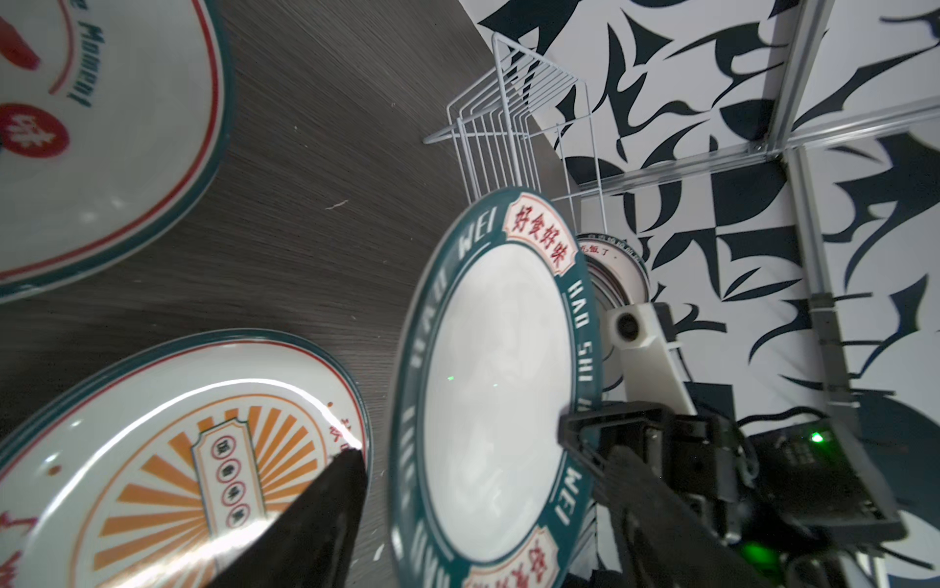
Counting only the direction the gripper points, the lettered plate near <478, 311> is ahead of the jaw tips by 0.062 meters.
